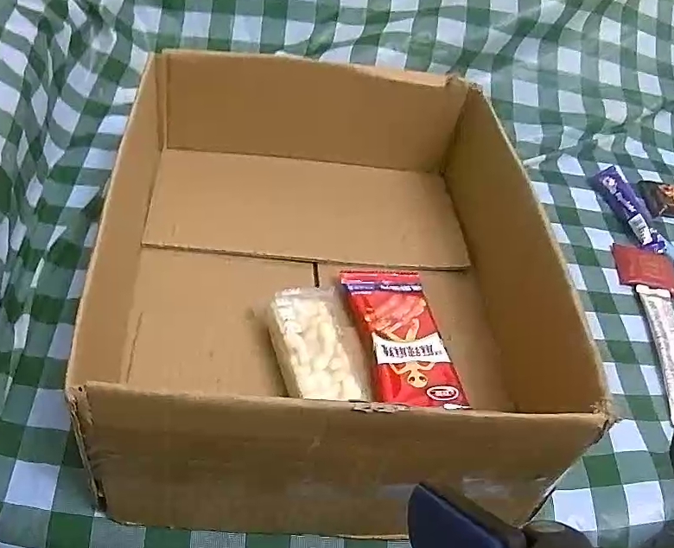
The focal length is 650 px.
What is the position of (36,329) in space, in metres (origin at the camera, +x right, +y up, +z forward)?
(-0.222, -0.040, 0.440)

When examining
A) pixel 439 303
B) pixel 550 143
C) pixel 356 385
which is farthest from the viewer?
pixel 550 143

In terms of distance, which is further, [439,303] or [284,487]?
[439,303]

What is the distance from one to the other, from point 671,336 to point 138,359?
1.513 feet

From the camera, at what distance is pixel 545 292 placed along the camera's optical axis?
404 mm

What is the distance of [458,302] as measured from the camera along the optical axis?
0.495m

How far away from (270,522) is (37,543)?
145 millimetres

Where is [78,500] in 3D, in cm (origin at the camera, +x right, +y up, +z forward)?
(-15.7, -14.0, 35.7)

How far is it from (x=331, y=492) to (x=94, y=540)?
14.9cm

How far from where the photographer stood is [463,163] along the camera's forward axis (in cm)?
56.0

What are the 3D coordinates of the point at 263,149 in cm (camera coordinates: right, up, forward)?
(-6.4, 11.4, 58.0)

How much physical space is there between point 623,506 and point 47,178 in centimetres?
56.5

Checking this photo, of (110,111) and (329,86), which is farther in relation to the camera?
(110,111)

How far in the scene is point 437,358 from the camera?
1.429 ft

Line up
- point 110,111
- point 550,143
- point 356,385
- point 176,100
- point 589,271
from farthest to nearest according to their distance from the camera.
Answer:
1. point 550,143
2. point 110,111
3. point 589,271
4. point 176,100
5. point 356,385

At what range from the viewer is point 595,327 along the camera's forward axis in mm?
543

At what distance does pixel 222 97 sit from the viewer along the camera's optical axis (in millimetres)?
538

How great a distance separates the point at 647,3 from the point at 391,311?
621 mm

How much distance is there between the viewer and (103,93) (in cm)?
66.0

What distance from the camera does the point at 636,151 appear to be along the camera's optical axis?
29.87 inches

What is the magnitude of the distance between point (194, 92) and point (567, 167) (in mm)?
426

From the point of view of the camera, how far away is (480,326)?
48.2 centimetres
